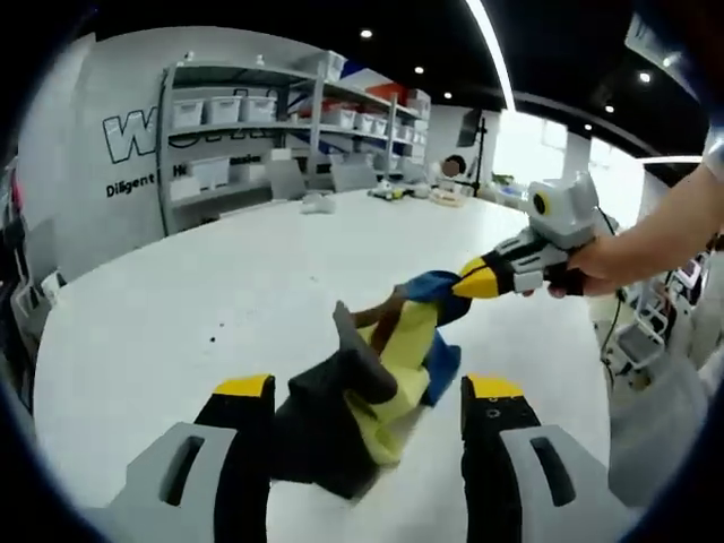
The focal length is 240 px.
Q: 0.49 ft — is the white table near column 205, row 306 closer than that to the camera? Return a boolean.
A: False
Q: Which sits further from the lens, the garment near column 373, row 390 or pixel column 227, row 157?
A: Comparing how far pixel column 227, row 157 and the garment near column 373, row 390 are from the camera, the farther is pixel column 227, row 157.
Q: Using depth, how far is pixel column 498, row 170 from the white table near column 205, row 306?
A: Taking depth into account, pixel column 498, row 170 and the white table near column 205, row 306 are 19.7 ft apart.
